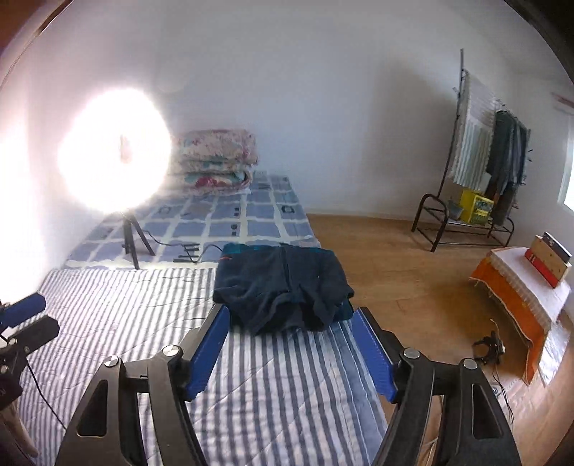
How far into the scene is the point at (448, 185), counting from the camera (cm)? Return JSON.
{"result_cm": 148.4}
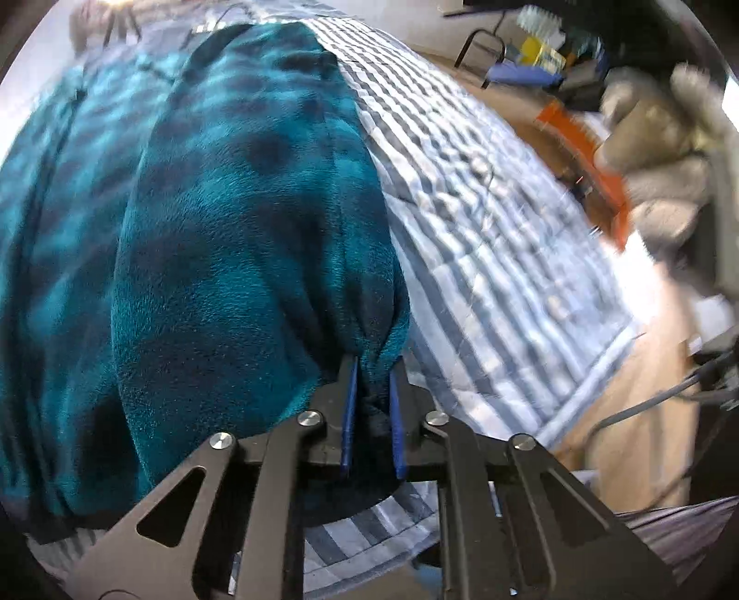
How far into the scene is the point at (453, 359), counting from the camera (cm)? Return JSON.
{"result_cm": 14.0}
